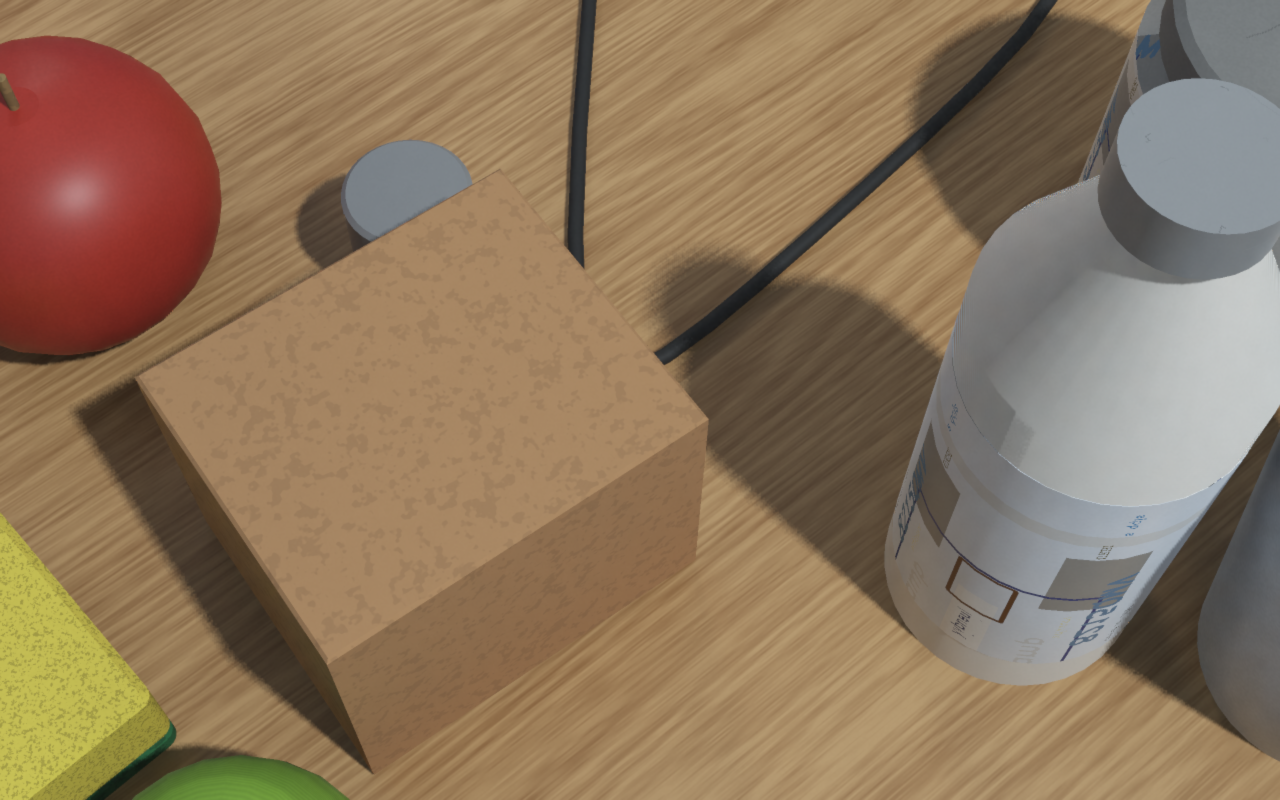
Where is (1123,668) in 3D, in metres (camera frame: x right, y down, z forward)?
(0.112, 0.062, 0.413)

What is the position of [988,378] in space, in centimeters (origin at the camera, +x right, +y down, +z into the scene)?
(6.2, -0.4, 31.7)

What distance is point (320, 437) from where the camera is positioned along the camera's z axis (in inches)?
14.02

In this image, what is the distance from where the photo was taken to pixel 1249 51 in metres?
0.369

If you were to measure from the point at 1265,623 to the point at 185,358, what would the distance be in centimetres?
22.7

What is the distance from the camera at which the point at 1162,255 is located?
280 mm

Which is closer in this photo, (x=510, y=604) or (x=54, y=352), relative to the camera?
(x=510, y=604)

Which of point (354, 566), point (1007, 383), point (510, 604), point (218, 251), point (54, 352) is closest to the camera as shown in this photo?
point (1007, 383)

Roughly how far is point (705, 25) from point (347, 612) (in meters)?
0.232

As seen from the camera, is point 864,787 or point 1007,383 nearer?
point 1007,383

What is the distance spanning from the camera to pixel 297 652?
0.396 meters

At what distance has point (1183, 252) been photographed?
10.92 inches

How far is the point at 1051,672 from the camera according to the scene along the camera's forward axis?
15.90 inches

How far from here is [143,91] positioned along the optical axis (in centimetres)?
41.3

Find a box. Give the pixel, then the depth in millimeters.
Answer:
(436,462), 354 millimeters

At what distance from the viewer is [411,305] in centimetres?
37.1

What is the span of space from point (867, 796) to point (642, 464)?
10.0 centimetres

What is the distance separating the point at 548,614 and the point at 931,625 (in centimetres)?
8.8
